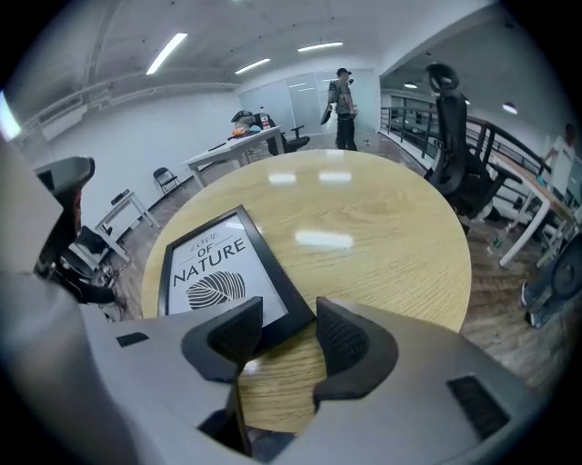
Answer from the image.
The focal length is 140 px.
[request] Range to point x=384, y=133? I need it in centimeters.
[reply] 334.2 cm
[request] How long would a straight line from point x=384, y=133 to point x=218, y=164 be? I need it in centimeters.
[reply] 553.7 cm
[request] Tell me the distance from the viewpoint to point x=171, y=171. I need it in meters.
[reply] 2.991 m
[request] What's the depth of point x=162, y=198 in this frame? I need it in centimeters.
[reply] 289.6 cm
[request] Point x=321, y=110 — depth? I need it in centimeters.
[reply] 393.3 cm
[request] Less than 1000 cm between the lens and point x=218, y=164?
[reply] Yes
